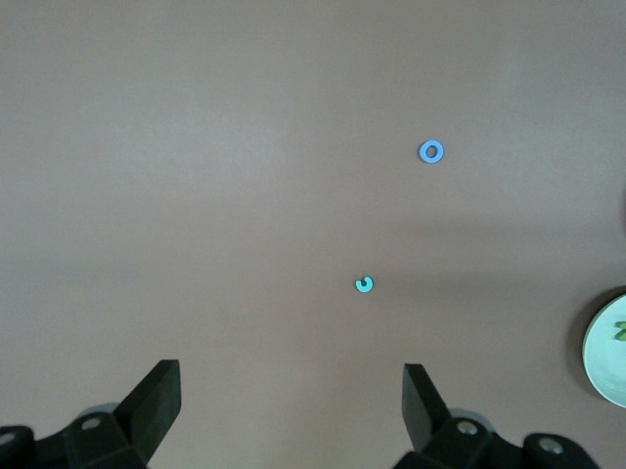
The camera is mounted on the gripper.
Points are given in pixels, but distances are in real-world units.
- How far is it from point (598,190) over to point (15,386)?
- approximately 100.0 cm
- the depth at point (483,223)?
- approximately 57.3 cm
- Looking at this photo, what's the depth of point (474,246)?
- approximately 57.9 cm
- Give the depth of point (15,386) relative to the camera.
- approximately 65.1 cm
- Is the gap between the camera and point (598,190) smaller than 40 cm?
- no
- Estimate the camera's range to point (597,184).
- approximately 55.7 cm
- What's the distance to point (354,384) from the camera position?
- approximately 62.2 cm
